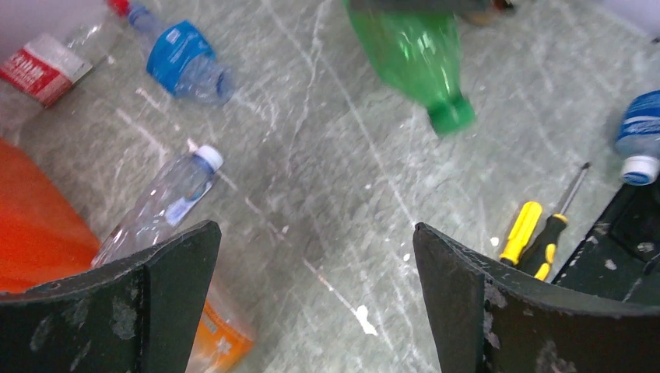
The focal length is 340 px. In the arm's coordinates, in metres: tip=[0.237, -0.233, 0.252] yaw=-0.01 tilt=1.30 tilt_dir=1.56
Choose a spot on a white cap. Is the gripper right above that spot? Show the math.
White cap: at (640, 170)
Spot straight below the gripper: (318, 292)
Offset right in the picture: about 0.370 m
Offset up in the picture: about 0.136 m
Picture right, in the arm's axes = (cos(yaw), sin(yaw)) = (cos(-0.01), sin(-0.01)) = (1.000, -0.010)
Picture up, in the arm's axes = (-sin(yaw), cos(yaw)) = (0.010, 1.000)
Move = offset right * picture right + offset up * picture up = 0.370 * (1.000, -0.010) + 0.136 * (0.010, 1.000) = (0.371, 0.132) m
New position = tip + move = (0.237, -0.233) + (0.371, 0.132) = (0.608, -0.101) m
Length of the move = sqrt(0.371^2 + 0.132^2) = 0.394 m
Lined up (within 0.02 m)? 0.394 >= 0.02, so no
